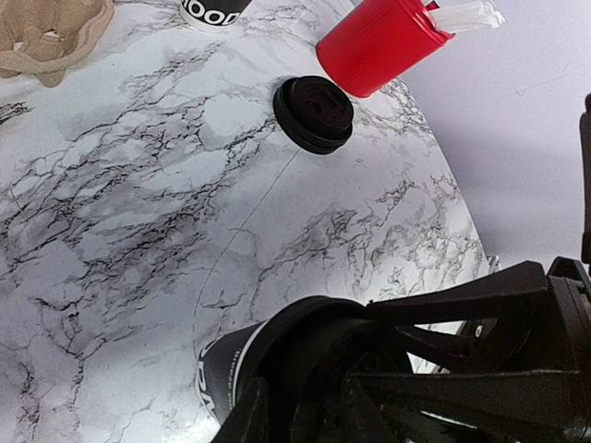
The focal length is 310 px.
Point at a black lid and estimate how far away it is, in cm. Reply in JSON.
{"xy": [314, 113], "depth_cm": 28.4}
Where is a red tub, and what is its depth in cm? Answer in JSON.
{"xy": [379, 41], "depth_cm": 30.7}
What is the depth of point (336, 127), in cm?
29.0
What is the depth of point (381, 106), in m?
0.423
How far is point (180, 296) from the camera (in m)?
0.193
